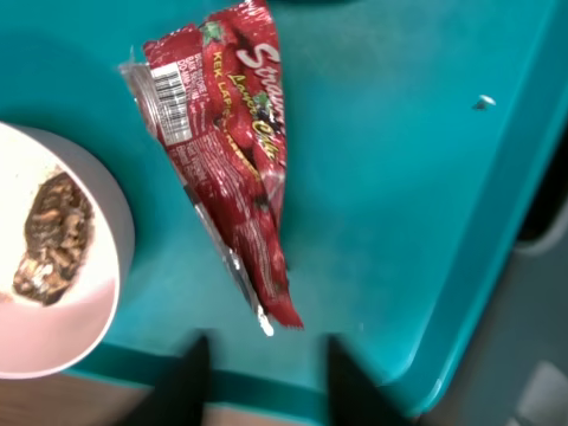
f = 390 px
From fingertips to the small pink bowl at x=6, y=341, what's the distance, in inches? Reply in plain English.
The straight-line distance between the gripper tips and the small pink bowl at x=6, y=341 is 6.5 inches.

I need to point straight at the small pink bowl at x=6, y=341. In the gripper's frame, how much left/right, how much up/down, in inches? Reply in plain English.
Aligning the claw with the small pink bowl at x=6, y=341 in gripper coordinates takes 5.2 inches left and 2.7 inches down.

